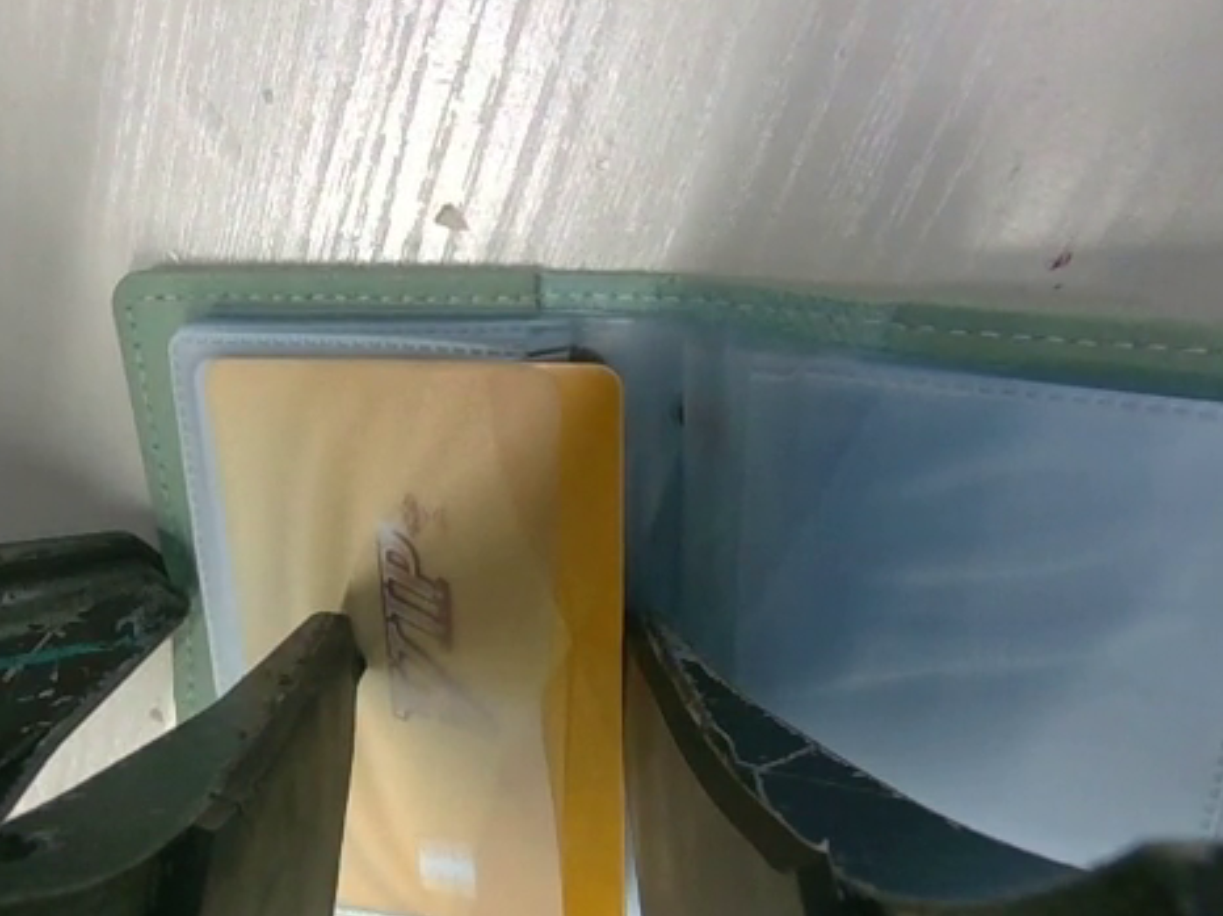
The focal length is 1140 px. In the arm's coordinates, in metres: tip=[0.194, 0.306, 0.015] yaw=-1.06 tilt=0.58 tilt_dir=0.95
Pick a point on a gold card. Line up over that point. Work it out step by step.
Gold card: at (418, 476)
Where the gripper would land: (480, 633)
Offset right in the image ≈ -0.007 m
Offset up in the image ≈ 0.021 m
Image right, in the arm's axes = (cos(yaw), sin(yaw)) = (cos(-1.06), sin(-1.06)) = (0.489, -0.872)
Image up, in the arm's axes = (-sin(yaw), cos(yaw)) = (0.872, 0.489)
Move = offset right × image right + offset up × image up = -0.007 × (0.489, -0.872) + 0.021 × (0.872, 0.489) = (0.015, 0.016) m
Goal = tip + move = (0.194, 0.306) + (0.015, 0.016) = (0.209, 0.322) m
Distance to move = √(0.015² + 0.016²) = 0.022 m
Lined up to begin with (within 0.02 m)? 0.022 ≥ 0.02, so no
